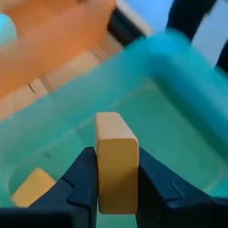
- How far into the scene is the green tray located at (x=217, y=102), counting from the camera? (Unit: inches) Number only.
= 8
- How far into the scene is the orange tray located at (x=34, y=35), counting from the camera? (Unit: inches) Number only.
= 8
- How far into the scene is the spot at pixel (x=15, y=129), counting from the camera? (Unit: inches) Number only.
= 7
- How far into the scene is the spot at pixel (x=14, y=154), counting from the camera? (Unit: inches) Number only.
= 8
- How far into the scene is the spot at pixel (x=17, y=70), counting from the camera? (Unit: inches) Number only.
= 8
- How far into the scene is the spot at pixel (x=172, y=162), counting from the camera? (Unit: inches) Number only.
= 9
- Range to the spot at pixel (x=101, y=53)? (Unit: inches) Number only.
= 11
